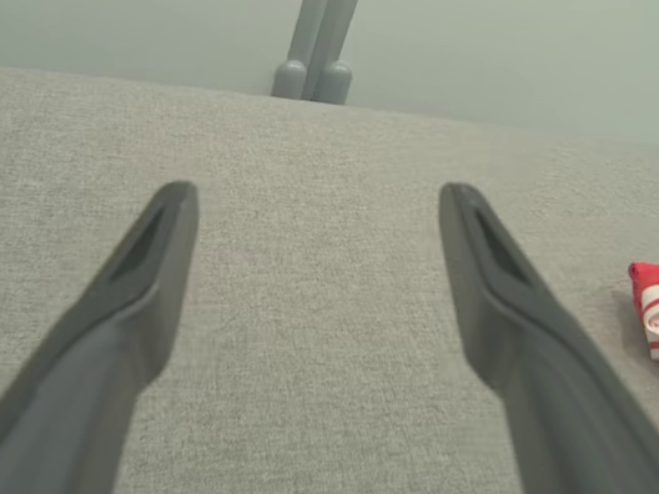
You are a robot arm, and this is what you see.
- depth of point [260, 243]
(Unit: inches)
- 11.0 in
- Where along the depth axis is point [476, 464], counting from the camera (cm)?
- 23.3 cm
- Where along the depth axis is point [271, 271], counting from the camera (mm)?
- 269 mm
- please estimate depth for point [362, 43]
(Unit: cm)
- 71.5 cm
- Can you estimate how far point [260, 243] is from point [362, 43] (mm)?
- 505 mm
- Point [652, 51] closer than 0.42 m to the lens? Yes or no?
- no
